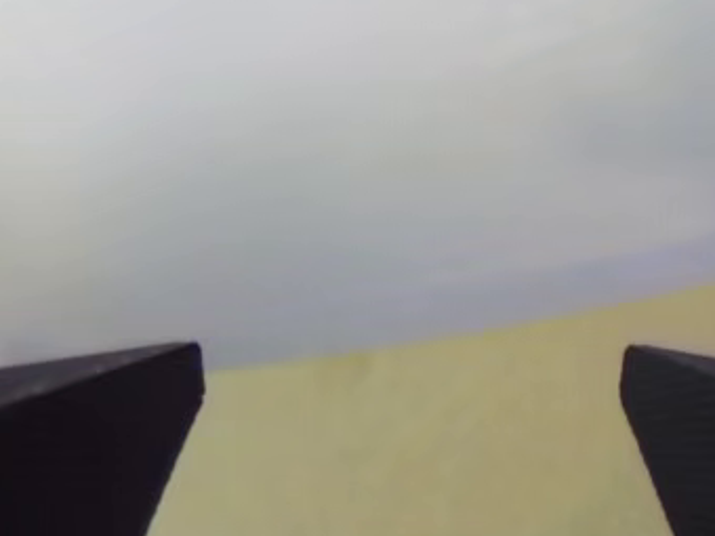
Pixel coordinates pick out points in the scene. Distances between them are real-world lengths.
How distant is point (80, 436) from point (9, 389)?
0.012 meters

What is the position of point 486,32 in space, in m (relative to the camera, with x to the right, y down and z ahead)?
(0.081, -0.149, 0.436)

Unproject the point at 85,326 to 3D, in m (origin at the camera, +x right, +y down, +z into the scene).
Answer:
(-0.321, 0.075, 0.813)

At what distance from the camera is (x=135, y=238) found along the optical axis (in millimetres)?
671

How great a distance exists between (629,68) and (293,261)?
1.091 ft

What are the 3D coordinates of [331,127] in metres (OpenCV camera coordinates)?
(-0.020, -0.102, 0.520)

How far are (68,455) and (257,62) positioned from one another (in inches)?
17.85

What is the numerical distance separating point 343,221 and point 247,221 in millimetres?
88

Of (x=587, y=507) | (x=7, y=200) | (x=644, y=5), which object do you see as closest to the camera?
(x=587, y=507)

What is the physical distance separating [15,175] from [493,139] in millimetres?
465

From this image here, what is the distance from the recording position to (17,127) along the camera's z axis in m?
0.607

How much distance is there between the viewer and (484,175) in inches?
20.24

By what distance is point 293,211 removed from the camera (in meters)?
0.590

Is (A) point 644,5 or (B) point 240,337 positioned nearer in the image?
(A) point 644,5

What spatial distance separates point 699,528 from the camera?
0.083 metres

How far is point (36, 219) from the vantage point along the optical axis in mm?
697

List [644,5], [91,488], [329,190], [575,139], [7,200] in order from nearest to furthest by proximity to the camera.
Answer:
[91,488], [644,5], [575,139], [329,190], [7,200]

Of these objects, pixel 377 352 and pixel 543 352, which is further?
pixel 377 352

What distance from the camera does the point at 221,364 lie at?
0.783 metres

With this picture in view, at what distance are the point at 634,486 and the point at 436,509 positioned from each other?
4.32 inches

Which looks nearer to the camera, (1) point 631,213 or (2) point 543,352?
(2) point 543,352

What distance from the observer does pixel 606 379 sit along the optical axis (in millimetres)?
389

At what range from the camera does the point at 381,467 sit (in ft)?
1.395
